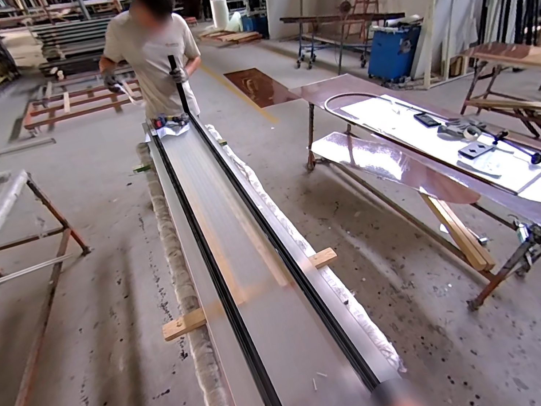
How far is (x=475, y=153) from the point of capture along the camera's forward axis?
1463 millimetres

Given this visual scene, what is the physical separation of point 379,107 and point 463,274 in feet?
4.419

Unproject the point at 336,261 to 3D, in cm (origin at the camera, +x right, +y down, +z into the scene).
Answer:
(47.7, 42.2, 189.7)

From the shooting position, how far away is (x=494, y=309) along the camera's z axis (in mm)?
1566

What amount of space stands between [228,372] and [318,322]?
0.899 feet

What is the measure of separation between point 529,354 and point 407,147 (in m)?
1.282

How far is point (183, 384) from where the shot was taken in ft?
4.868

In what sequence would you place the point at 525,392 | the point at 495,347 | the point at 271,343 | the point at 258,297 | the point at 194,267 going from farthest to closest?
the point at 495,347 → the point at 525,392 → the point at 194,267 → the point at 258,297 → the point at 271,343

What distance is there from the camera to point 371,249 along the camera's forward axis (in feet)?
6.601

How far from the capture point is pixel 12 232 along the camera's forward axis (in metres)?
1.680

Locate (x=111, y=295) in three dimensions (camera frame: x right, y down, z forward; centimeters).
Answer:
(-115.7, 67.3, 195.9)

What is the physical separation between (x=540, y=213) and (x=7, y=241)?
2802 mm

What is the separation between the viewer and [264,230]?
1.046m

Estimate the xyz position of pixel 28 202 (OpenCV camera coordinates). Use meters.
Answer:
(-1.587, -0.001, 1.778)

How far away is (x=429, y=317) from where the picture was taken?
1576mm

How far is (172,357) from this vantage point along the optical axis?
5.213 ft

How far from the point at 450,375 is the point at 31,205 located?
105.99 inches

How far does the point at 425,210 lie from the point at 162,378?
2.261 meters

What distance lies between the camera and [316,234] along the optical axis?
2.179 meters

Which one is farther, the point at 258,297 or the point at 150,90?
the point at 150,90

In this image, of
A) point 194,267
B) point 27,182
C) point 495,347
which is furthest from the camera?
point 27,182

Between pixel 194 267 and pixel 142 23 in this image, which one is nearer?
pixel 194 267

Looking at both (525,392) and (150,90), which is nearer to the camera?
(525,392)
